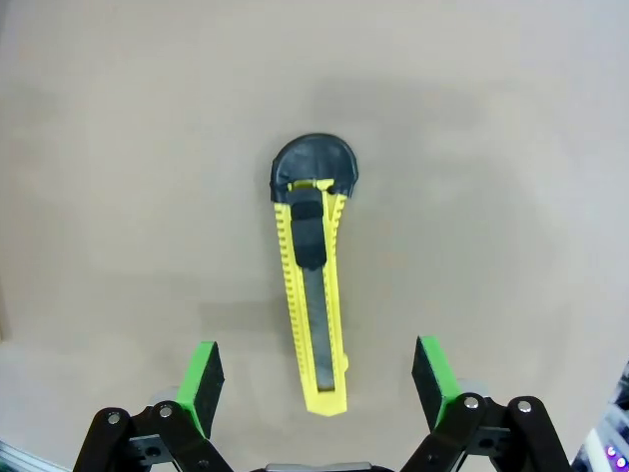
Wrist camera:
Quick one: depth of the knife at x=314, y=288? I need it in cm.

Somewhere near 16.5 centimetres.

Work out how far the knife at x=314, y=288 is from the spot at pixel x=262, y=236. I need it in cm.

roughly 3.4 centimetres

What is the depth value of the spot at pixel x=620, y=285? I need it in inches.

7.2 inches.

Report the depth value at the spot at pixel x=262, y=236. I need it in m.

The camera is 0.167 metres from the spot at pixel x=262, y=236.

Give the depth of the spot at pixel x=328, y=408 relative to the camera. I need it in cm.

The spot at pixel x=328, y=408 sits about 18.5 centimetres away.

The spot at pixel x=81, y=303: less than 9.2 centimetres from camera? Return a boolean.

False

